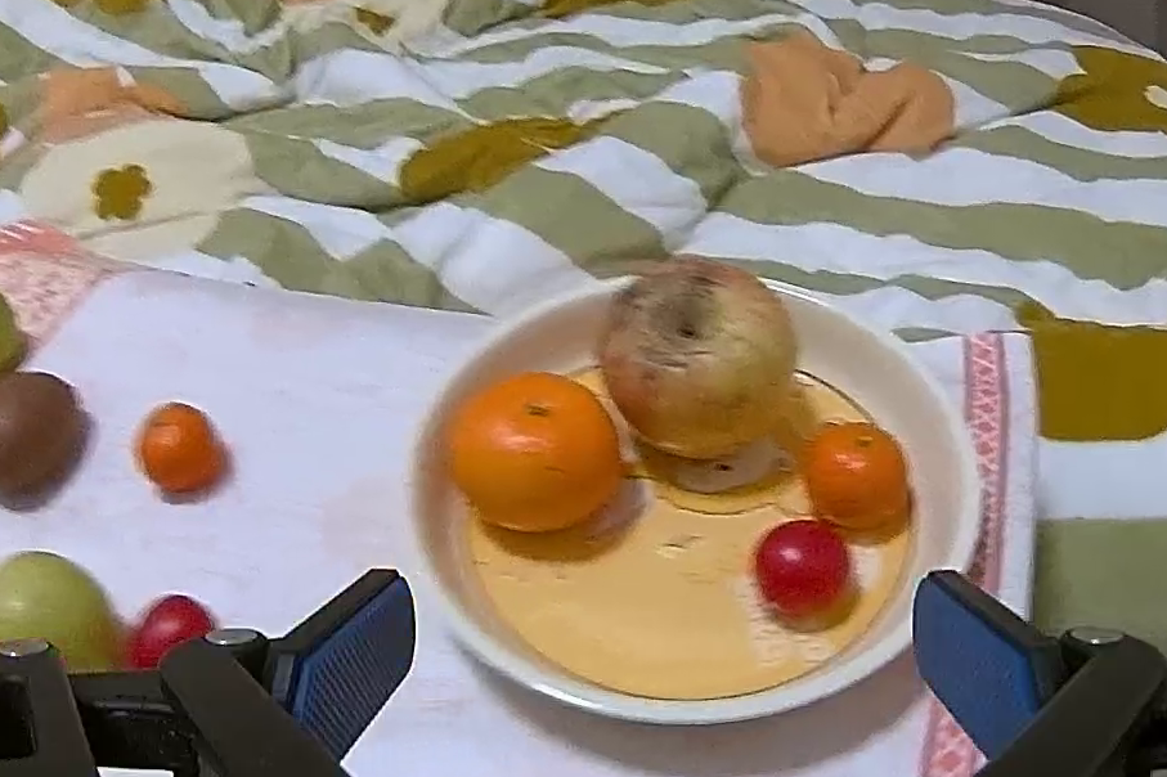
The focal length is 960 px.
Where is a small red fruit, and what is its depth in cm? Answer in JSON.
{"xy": [804, 562], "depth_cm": 29.9}
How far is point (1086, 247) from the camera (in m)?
0.75
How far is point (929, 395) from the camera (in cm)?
34.8
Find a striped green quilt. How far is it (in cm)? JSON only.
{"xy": [97, 91], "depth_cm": 97.7}
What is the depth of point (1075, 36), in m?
1.07
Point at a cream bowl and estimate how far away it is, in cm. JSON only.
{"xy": [869, 364], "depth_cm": 37.3}
